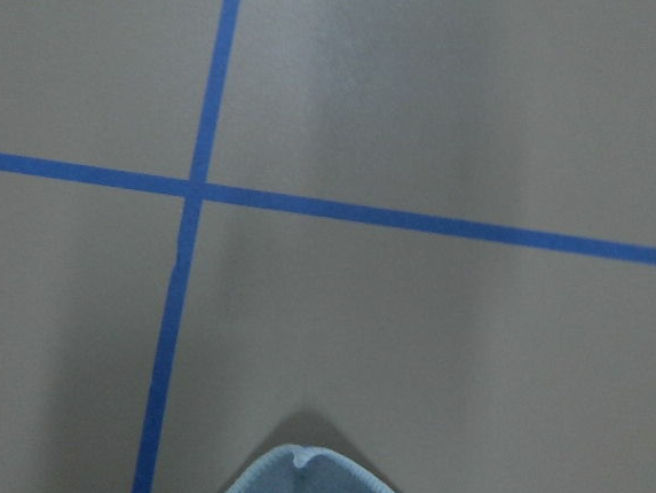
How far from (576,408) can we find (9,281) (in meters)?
0.33

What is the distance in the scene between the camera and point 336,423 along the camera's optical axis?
294 millimetres

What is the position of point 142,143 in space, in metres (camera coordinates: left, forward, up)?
(0.107, 0.304, 0.059)

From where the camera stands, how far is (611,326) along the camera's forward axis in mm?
308

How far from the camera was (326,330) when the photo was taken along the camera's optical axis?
29.9cm

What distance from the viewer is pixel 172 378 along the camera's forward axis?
11.46 inches

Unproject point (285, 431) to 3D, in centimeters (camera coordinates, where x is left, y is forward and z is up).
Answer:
(2.3, 29.2, -10.2)

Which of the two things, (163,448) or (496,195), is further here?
(496,195)

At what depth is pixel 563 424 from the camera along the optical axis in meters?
0.30

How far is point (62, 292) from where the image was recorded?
293mm

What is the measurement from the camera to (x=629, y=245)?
0.31 m

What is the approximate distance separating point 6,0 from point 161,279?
0.19m

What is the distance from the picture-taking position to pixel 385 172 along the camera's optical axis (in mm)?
310

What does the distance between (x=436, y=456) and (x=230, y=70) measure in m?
0.25

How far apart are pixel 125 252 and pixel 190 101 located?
95 mm

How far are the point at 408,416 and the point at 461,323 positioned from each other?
60mm

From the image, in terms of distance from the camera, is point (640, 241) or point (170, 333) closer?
point (170, 333)

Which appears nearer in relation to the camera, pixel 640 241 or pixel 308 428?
pixel 308 428

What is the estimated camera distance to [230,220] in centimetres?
30.2

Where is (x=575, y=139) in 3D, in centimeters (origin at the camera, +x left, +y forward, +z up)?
(-14.8, 31.8, 6.4)

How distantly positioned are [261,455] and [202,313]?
0.276ft
